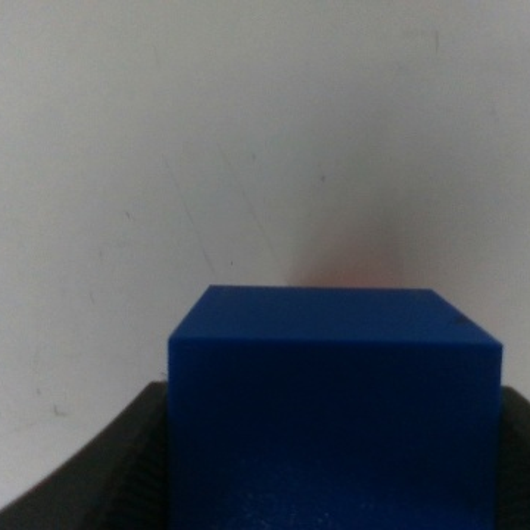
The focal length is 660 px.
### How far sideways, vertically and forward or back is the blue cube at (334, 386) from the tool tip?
right by 0.2 centimeters, then up by 1.3 centimeters, then back by 0.2 centimeters

